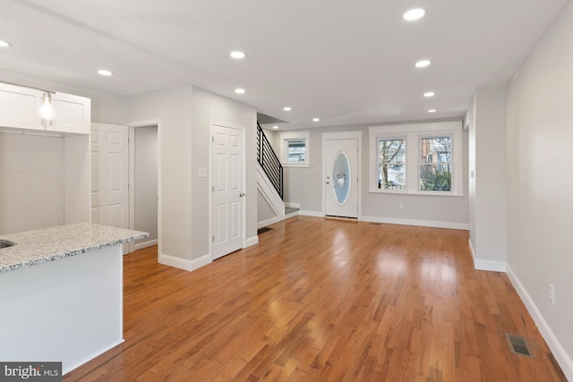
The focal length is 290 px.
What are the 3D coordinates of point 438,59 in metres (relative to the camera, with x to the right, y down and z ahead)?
(1.59, -1.38, 3.01)

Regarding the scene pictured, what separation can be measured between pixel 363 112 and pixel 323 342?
4655 mm

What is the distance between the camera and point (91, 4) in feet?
6.55

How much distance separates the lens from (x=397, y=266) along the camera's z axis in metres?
4.16

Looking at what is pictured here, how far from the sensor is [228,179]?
185 inches

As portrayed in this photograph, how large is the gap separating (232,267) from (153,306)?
1.35 m

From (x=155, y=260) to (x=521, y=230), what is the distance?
4774 millimetres

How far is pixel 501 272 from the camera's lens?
3863mm

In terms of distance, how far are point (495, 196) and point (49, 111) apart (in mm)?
5574

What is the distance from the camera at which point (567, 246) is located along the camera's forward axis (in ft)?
6.59

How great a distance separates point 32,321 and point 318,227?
18.2 ft

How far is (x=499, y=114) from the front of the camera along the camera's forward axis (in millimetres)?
3844

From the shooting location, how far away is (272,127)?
820cm

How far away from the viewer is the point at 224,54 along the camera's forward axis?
2.85m

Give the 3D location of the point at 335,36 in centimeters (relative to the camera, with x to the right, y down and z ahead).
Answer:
(42, -133, 247)

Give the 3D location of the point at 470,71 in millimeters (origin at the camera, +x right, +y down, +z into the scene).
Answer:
(2138, -1394, 3332)

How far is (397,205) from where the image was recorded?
7180 millimetres

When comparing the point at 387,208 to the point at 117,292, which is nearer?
the point at 117,292

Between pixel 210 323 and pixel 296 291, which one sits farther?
pixel 296 291

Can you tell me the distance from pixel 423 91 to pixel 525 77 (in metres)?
1.40

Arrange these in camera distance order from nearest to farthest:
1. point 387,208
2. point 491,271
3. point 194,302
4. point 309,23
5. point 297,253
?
1. point 309,23
2. point 194,302
3. point 491,271
4. point 297,253
5. point 387,208

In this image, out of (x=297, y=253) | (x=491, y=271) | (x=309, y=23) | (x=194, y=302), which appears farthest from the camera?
(x=297, y=253)

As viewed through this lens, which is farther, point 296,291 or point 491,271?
point 491,271
